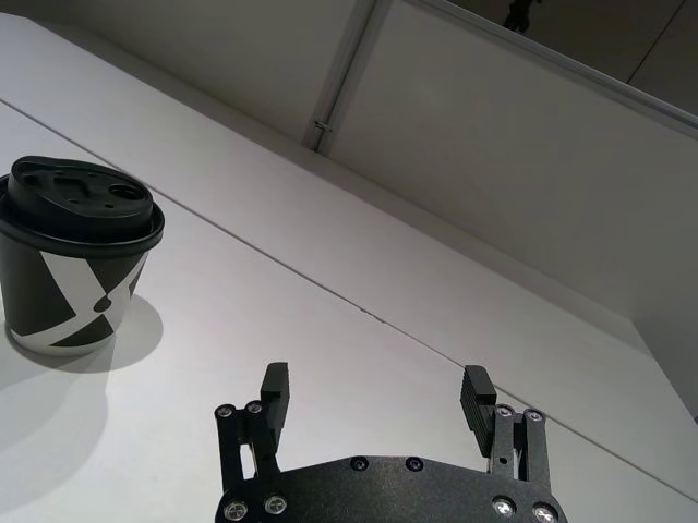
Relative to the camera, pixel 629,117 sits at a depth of 26.6in.
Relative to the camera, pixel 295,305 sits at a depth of 16.5in.
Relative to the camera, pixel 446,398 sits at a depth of 16.0in.
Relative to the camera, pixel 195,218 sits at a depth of 18.4in.
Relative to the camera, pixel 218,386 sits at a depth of 12.1in.
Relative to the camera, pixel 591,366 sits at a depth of 23.3in.
